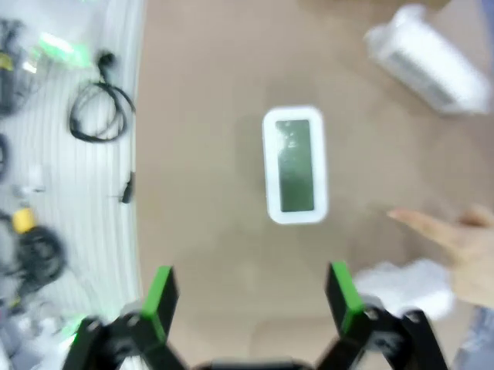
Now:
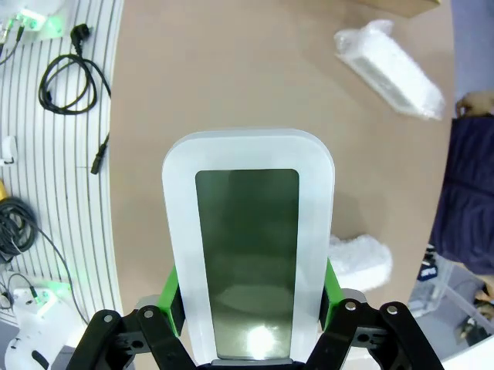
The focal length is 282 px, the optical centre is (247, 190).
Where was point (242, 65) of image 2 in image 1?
[270, 74]
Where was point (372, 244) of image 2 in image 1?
[431, 268]
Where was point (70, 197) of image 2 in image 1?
[100, 228]
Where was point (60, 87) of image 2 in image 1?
[90, 115]
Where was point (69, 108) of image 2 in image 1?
[99, 136]
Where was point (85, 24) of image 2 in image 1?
[112, 53]
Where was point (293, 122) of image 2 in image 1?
[331, 133]
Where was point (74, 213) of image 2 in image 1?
[104, 244]
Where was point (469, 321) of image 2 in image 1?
out of view
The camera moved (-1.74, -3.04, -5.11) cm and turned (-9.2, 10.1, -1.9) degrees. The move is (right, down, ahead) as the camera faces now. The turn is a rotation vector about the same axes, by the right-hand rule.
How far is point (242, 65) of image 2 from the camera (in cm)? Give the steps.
In image 1: (270, 74)
Lens distortion: too large to triangulate
Estimated depth ≈ 38.2 cm
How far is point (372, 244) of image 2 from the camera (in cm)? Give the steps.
In image 1: (431, 268)
Lens distortion: too large to triangulate
Estimated depth ≈ 42.5 cm
